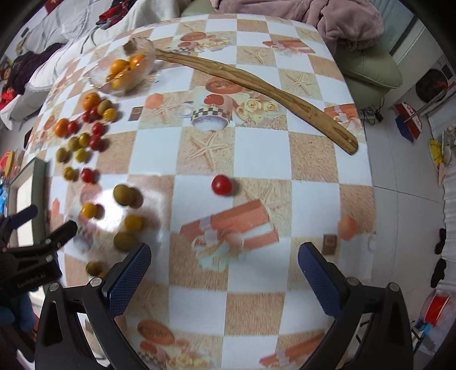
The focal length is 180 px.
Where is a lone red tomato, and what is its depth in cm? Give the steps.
Position in the image: (222, 185)
Edge pixels: (211, 183), (232, 186)
Size in pixels = sqrt((232 - 211)^2 + (186 - 183)^2) = 21 px
True size ≈ 2.2 cm
Depth = focal length * true size / size in pixels = 180 * 2.2 / 21 = 18.9 cm
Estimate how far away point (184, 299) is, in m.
0.170
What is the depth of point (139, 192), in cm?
19.3
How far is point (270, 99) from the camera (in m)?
0.207
